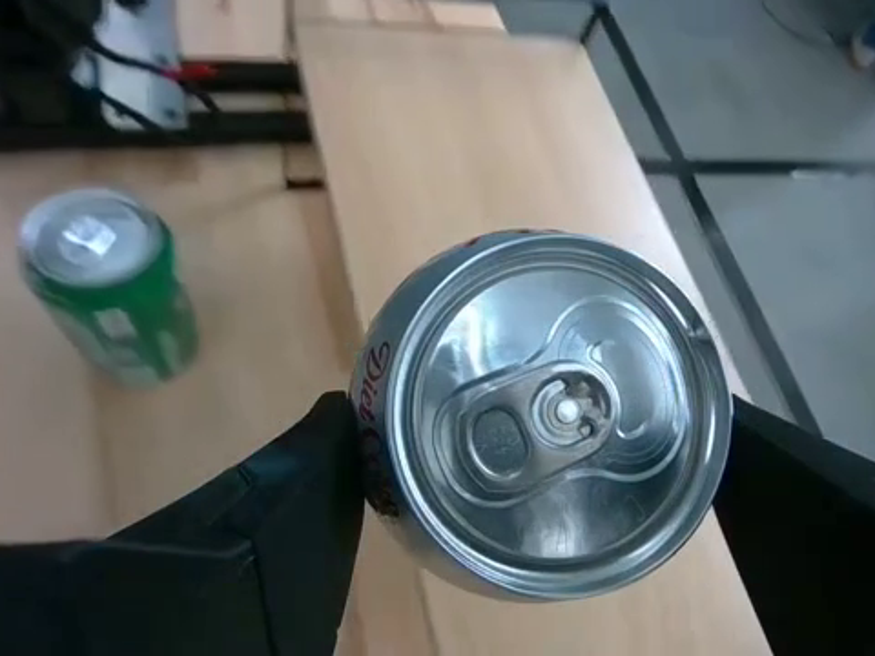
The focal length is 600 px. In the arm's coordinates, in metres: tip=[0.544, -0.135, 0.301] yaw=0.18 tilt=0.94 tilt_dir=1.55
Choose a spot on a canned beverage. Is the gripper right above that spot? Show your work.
Canned beverage: pixel (542, 394)
Going straight down, the gripper lands at: (554, 423)
Offset right in the image ~ -0.009 m
Offset up in the image ~ -0.003 m
Image right, in the arm's axes = (cos(yaw), sin(yaw)) = (cos(0.18), sin(0.18)) = (0.984, 0.179)
Image up, in the arm's axes = (-sin(yaw), cos(yaw)) = (-0.179, 0.984)
Move = offset right * image right + offset up * image up = -0.009 * (0.984, 0.179) + (-0.003) * (-0.179, 0.984) = (-0.008, -0.005) m
Goal = tip + move = (0.544, -0.135) + (-0.008, -0.005) = (0.536, -0.140) m
Length of the move = sqrt((-0.008)**2 + (-0.005)**2) = 0.009 m
Lined up (within 0.02 m)? 0.009 < 0.02, so yes
